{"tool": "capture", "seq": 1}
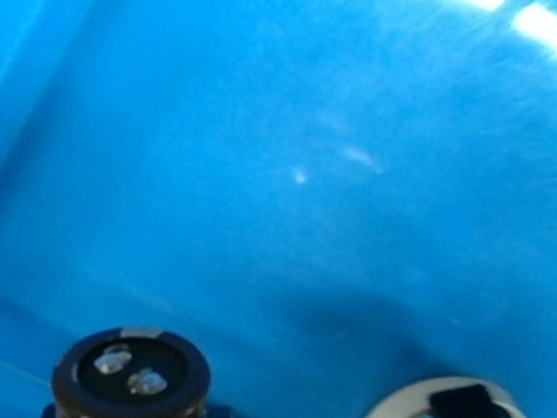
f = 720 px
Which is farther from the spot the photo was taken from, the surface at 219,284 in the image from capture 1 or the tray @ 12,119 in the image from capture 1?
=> The surface at 219,284 in the image from capture 1
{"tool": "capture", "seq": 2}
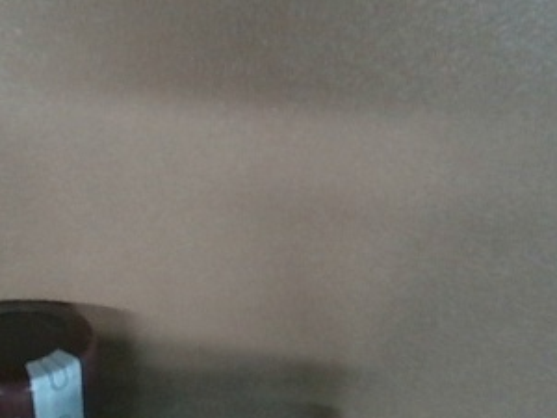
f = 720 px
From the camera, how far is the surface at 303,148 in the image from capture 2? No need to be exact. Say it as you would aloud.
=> Thirteen centimetres
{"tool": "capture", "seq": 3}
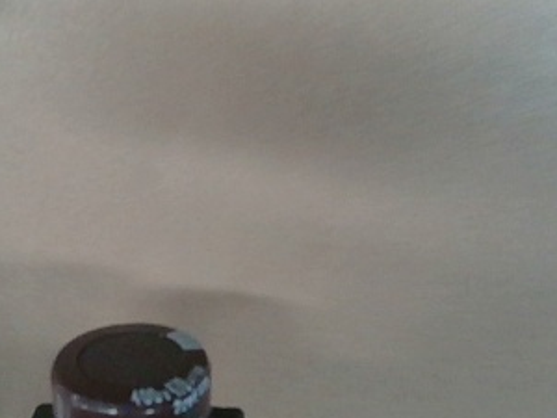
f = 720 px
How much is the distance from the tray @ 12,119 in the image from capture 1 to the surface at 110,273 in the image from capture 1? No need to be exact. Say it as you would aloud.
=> Seven centimetres
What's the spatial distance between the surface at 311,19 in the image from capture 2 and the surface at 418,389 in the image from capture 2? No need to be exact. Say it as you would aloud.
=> Eight centimetres
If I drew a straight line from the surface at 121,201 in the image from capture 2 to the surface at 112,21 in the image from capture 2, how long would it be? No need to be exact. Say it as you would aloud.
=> Three centimetres
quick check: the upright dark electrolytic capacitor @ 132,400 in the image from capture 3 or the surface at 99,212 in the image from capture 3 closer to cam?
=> The upright dark electrolytic capacitor @ 132,400 in the image from capture 3
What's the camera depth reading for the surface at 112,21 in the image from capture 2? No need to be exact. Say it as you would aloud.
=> Twelve centimetres
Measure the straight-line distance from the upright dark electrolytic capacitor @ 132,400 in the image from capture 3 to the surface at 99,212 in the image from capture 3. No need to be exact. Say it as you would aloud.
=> Six centimetres
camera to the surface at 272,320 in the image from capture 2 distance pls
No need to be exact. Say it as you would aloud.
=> Fifteen centimetres
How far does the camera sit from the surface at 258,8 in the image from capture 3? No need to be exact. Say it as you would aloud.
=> Sixteen centimetres
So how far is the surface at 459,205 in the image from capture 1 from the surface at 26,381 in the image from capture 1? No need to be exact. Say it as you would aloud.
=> Sixteen centimetres
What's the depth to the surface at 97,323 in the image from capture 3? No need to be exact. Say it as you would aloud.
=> Eighteen centimetres
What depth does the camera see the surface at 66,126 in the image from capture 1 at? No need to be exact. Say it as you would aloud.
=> Twenty-two centimetres
